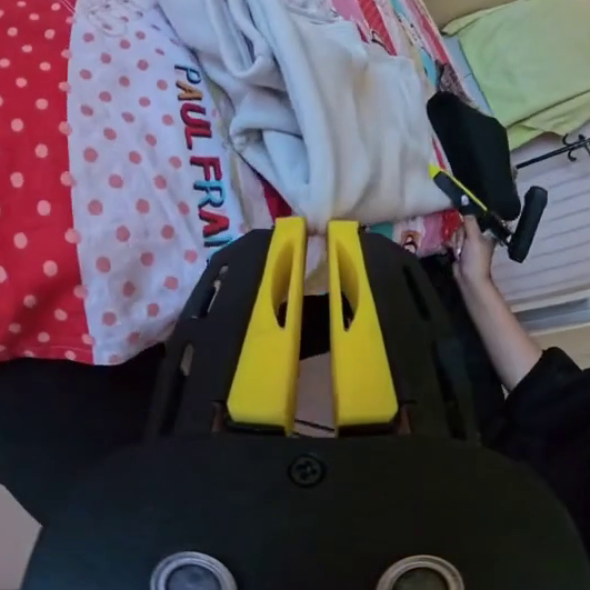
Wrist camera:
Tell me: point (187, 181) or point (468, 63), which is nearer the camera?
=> point (187, 181)
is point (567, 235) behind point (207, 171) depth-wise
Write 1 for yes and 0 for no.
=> 1
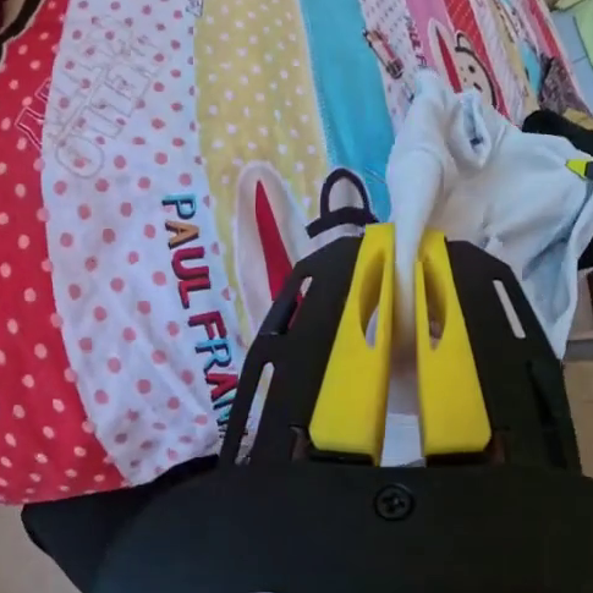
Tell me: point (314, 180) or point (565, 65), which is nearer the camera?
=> point (314, 180)
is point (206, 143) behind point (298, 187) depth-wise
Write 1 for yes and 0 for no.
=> 0
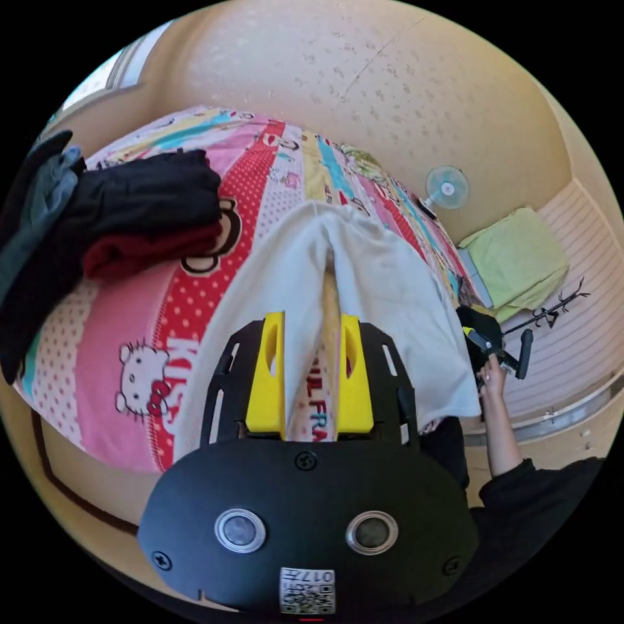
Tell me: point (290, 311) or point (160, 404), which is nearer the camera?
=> point (160, 404)
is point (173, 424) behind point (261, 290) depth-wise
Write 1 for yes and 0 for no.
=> 0
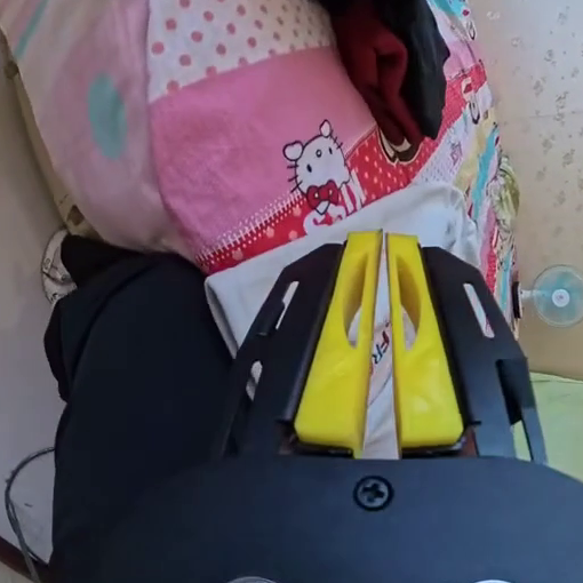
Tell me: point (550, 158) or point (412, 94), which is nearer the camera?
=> point (412, 94)
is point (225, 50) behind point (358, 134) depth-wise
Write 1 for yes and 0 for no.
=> 0
